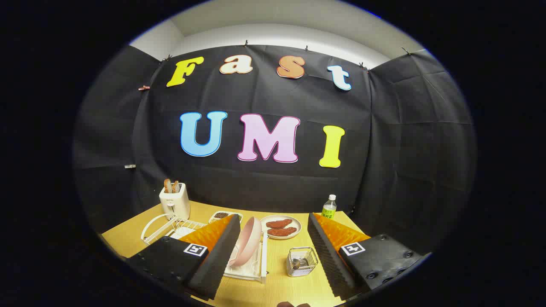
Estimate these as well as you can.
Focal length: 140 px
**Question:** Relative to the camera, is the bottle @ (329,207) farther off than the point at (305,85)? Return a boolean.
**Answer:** false

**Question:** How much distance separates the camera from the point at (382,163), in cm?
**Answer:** 80.5 cm

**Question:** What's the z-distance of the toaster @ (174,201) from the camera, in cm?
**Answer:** 47.7 cm

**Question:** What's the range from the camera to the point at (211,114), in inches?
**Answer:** 29.6 in

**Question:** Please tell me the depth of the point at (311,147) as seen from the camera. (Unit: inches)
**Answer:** 33.4 in

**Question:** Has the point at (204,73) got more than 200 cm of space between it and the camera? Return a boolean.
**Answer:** false

